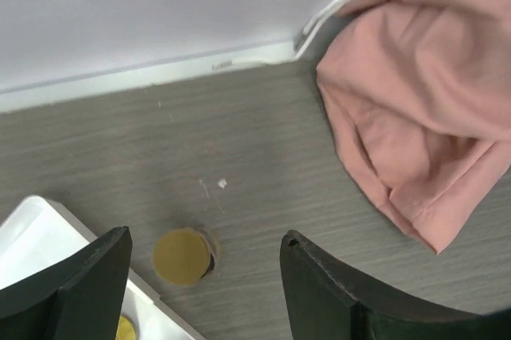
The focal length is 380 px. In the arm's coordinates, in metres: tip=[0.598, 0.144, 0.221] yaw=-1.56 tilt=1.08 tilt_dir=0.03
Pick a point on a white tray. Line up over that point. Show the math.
White tray: pixel (41, 235)
Going straight down, the gripper lands at: (206, 244)
Gap right in the picture: about -0.155 m
Gap up in the picture: about 0.018 m
Picture right, in the arm's axes = (cos(yaw), sin(yaw)) = (cos(-1.56), sin(-1.56)) = (0.011, -1.000)
Picture up, in the arm's axes = (-sin(yaw), cos(yaw)) = (1.000, 0.011)
Move = gap right * picture right + gap up * picture up = -0.155 * (0.011, -1.000) + 0.018 * (1.000, 0.011) = (0.016, 0.155) m
Target = tip + move = (0.598, 0.144) + (0.016, 0.155) = (0.614, 0.299) m
Length of the move = sqrt(0.016^2 + 0.155^2) = 0.156 m
Lined up before moving (within 0.02 m)? 0.156 >= 0.02, so no
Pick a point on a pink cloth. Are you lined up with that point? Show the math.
Pink cloth: pixel (455, 68)
Going straight down, the gripper lands at: (206, 244)
Gap right in the picture: about 0.181 m
Gap up in the picture: about 0.133 m
Picture right, in the arm's axes = (cos(yaw), sin(yaw)) = (cos(-1.56), sin(-1.56)) = (0.011, -1.000)
Picture up, in the arm's axes = (-sin(yaw), cos(yaw)) = (1.000, 0.011)
Move = gap right * picture right + gap up * picture up = 0.181 * (0.011, -1.000) + 0.133 * (1.000, 0.011) = (0.135, -0.180) m
Target = tip + move = (0.598, 0.144) + (0.135, -0.180) = (0.733, -0.036) m
Length of the move = sqrt(0.135^2 + (-0.180)^2) = 0.225 m
Lined up (within 0.02 m)? 0.225 >= 0.02, so no
